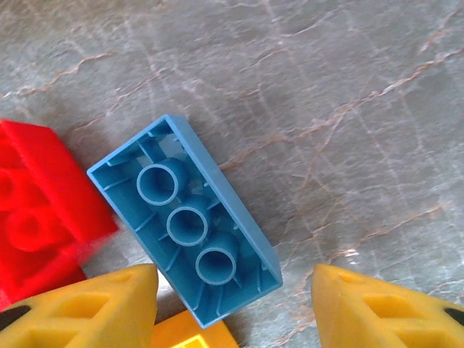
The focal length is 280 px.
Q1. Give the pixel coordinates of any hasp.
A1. I don't see the hasp anywhere in the frame.

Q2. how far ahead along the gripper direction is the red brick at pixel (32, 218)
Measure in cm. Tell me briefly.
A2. The red brick at pixel (32, 218) is 1.0 centimeters ahead.

